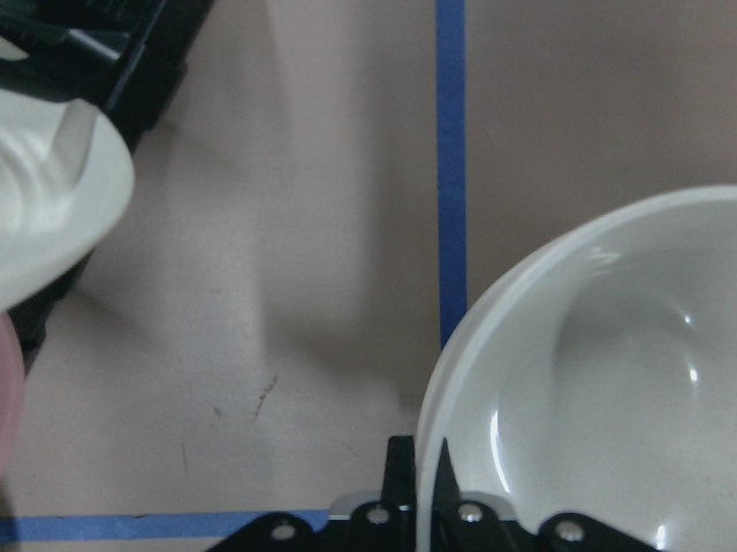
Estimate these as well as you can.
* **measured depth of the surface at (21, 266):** 91mm.
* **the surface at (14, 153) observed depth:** 144mm.
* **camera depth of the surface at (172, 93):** 178mm.
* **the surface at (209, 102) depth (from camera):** 181mm.
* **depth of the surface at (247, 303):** 190mm.
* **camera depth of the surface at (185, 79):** 180mm.
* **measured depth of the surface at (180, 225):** 186mm.
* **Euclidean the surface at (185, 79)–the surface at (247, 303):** 79mm.
